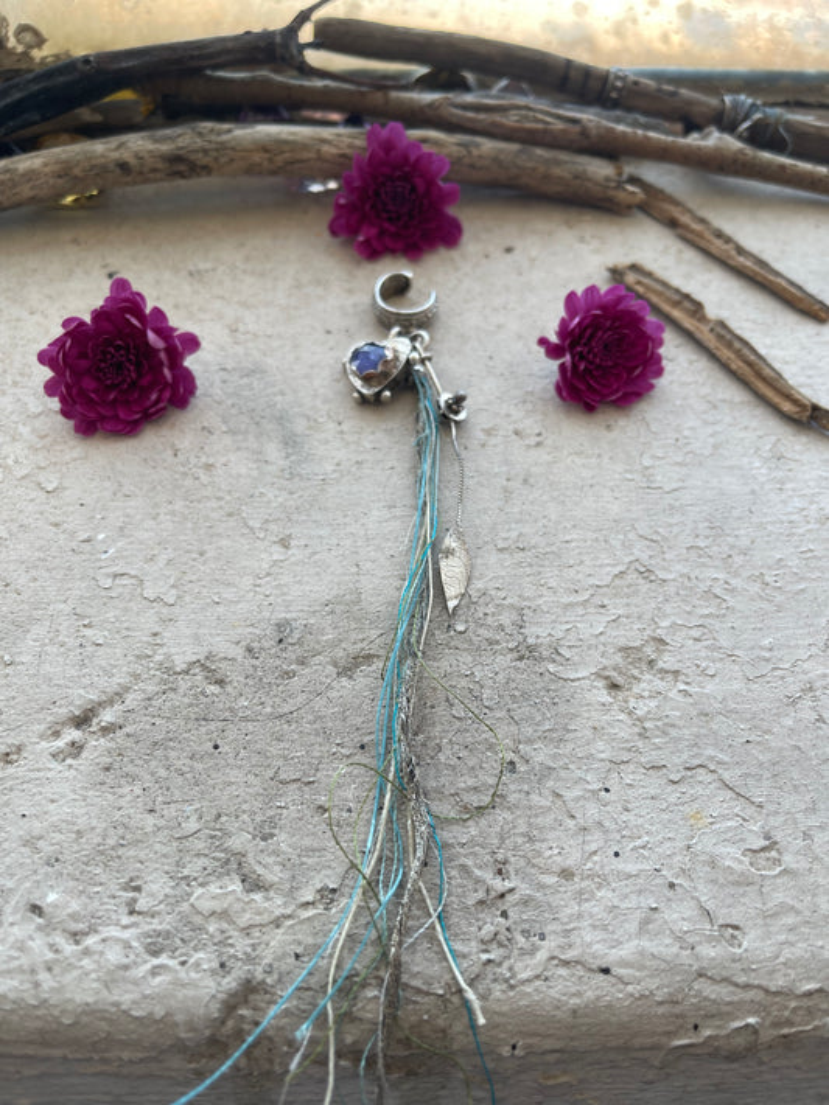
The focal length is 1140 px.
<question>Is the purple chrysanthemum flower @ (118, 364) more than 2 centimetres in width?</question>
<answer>yes</answer>
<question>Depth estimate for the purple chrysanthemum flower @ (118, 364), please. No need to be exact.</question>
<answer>approximately 23 centimetres</answer>
